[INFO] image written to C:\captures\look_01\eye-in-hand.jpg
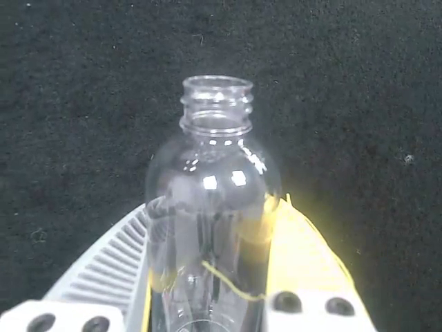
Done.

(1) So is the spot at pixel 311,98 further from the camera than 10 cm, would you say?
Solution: yes
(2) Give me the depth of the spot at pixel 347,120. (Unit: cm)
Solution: 22.8 cm
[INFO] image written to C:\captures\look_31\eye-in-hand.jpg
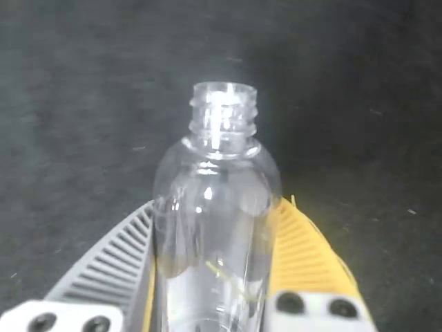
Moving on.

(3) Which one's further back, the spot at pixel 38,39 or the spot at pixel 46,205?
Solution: the spot at pixel 46,205
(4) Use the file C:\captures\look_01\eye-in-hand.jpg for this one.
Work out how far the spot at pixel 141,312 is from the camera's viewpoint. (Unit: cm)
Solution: 8.4 cm
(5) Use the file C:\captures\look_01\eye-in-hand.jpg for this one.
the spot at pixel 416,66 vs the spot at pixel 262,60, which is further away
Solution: the spot at pixel 416,66
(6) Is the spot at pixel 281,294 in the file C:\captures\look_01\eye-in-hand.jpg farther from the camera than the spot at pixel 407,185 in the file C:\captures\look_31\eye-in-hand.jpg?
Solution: no
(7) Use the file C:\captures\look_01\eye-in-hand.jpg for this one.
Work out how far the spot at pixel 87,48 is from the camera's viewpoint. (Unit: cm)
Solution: 18.9 cm
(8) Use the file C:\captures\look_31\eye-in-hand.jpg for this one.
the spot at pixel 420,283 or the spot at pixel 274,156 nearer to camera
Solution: the spot at pixel 274,156
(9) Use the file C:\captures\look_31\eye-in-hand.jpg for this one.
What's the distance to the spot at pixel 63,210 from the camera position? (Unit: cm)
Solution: 15.7 cm
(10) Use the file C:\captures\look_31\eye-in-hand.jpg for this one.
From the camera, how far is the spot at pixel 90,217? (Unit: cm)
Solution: 15.9 cm
